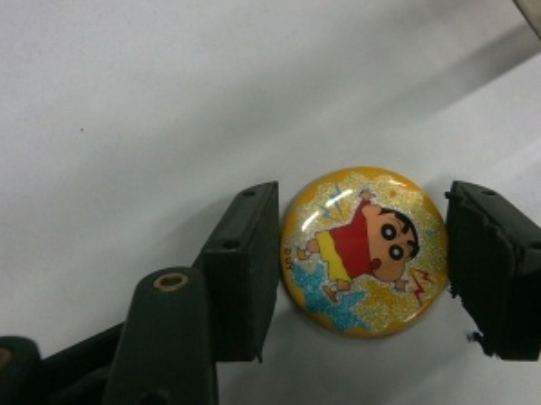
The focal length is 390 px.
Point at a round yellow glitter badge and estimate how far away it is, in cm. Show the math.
Pixel: (362, 250)
Opposite edges: (281, 251), (446, 251)
Apparent size = 446 − 281 = 165 px
Physical size ≈ 3.8 cm
Distance = focal length × physical size ÷ apparent size = 390 × 3.8 ÷ 165 = 9.0 cm
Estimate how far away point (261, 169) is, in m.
0.111
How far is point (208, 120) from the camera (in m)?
0.114
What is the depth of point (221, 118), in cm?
11.4
